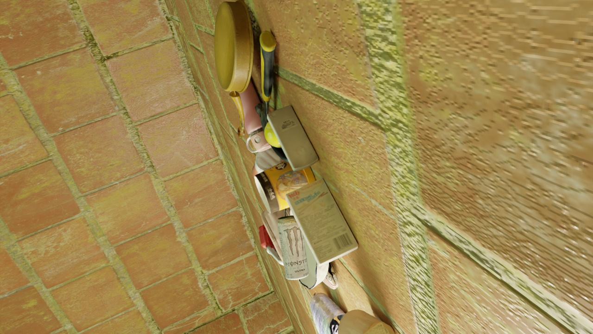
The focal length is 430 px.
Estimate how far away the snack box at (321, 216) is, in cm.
83.9
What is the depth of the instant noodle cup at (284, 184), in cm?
96.5
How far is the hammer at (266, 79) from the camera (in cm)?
93.2
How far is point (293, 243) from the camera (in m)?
0.99
